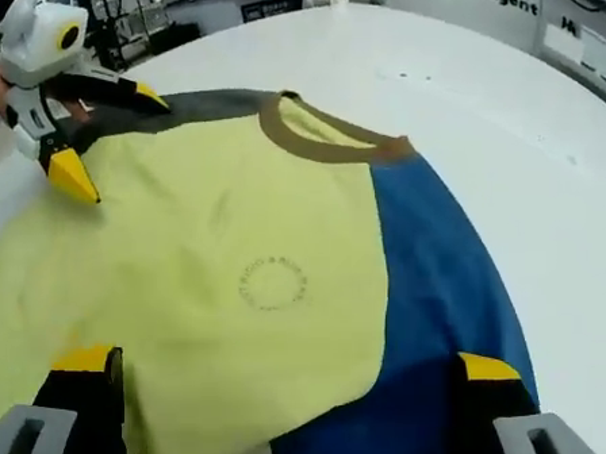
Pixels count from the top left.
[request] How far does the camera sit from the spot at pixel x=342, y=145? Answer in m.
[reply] About 0.203 m from the camera.
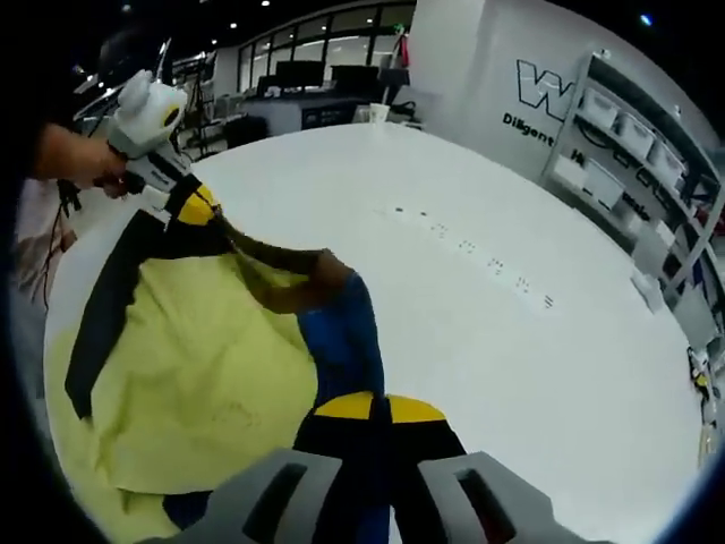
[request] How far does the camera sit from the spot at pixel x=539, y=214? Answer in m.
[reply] About 0.423 m from the camera.
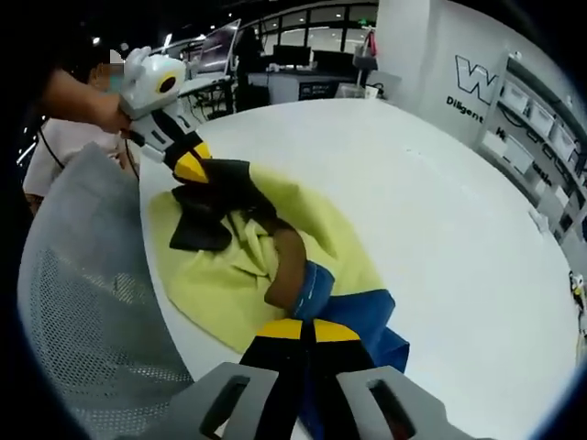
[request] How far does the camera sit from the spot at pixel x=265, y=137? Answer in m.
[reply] About 0.402 m from the camera.
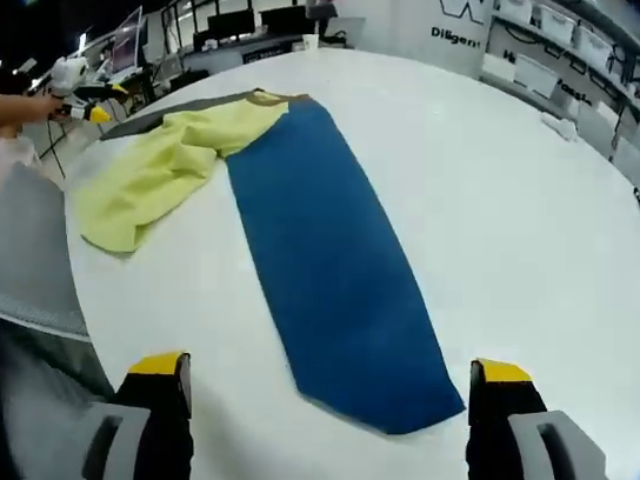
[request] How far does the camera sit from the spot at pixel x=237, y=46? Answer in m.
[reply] About 1.654 m from the camera.
